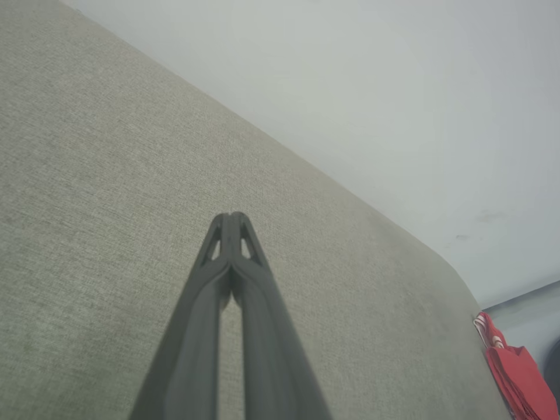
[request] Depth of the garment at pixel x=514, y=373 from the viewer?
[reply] about 46.7 cm
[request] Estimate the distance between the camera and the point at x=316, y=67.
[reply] about 56.9 cm
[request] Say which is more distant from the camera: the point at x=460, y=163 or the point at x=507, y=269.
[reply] the point at x=507, y=269
